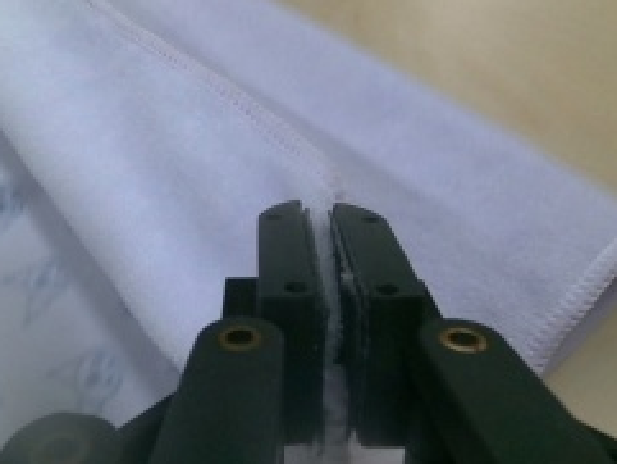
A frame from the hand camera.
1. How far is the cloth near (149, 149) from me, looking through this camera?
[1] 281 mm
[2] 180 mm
2
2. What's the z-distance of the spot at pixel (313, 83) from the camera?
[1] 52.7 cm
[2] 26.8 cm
2
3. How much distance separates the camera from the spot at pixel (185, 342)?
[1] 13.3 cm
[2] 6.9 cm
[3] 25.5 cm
1
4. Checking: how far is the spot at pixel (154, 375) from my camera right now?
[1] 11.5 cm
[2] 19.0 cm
2
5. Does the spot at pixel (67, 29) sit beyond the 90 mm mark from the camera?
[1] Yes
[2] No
1
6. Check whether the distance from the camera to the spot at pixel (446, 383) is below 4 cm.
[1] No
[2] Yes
1
